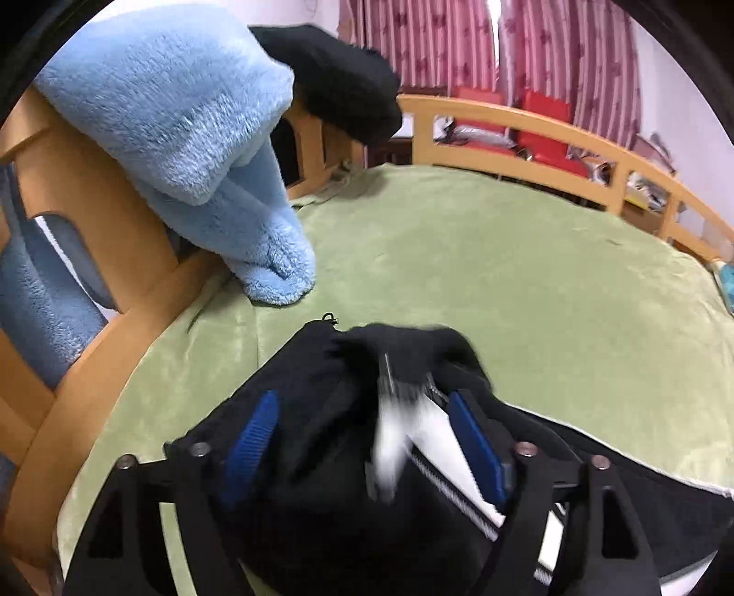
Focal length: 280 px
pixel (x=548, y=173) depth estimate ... 0.631 metres.
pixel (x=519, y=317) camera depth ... 0.321 metres.
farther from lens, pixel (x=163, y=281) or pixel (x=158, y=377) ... Pixel (x=163, y=281).
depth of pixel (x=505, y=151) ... 1.246 metres.
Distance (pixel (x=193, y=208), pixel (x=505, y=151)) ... 1.629 metres.
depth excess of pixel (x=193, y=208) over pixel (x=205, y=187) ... 0.047 metres.
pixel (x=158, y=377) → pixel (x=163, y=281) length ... 0.133 metres.
